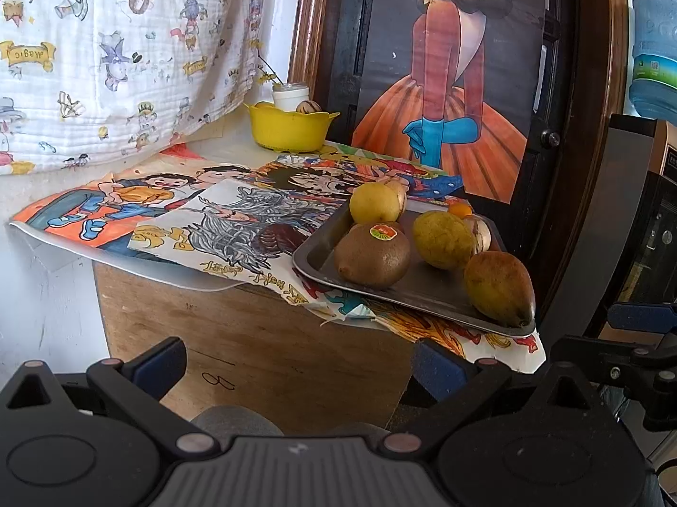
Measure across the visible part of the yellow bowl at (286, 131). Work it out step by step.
Physical span ≈ 16.9 cm
Edge pixels: (251, 123), (326, 134)
Span in pixels = √((326 - 251)² + (134 - 123)²) = 76 px
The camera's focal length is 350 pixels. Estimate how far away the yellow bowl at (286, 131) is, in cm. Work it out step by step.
Depth = focal length × physical span / span in pixels = 350 × 16.9 / 76 = 77.8 cm
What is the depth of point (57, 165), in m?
0.316
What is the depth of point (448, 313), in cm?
22.9
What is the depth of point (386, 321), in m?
0.230
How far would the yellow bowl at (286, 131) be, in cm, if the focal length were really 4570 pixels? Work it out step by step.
Depth = focal length × physical span / span in pixels = 4570 × 16.9 / 76 = 1016.2 cm
